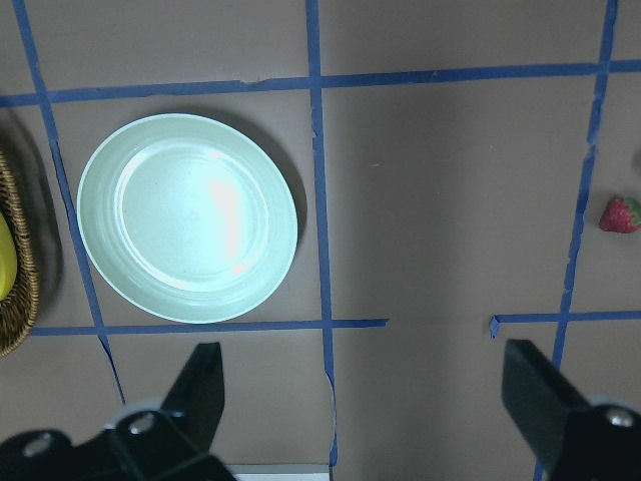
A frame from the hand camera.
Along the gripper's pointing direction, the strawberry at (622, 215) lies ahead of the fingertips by twenty-six centimetres.
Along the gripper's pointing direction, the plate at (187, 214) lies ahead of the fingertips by twenty-eight centimetres.
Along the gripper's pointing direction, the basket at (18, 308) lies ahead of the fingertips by twenty-eight centimetres.
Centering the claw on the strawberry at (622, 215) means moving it twenty-four centimetres to the right and one centimetre up.
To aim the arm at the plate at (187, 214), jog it fifteen centimetres to the left and zero centimetres up.
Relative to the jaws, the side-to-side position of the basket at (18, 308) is thirty-two centimetres to the left.
